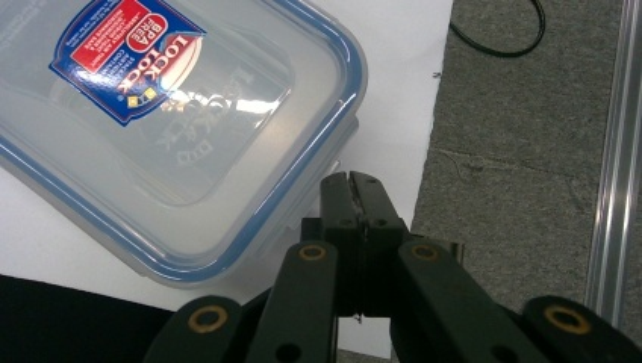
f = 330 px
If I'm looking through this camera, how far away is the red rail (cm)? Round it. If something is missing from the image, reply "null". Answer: null
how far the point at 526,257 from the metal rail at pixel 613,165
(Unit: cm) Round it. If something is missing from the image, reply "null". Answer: 35
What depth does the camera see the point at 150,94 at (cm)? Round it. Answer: 14
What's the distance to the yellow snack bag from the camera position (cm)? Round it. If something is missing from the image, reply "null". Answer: null
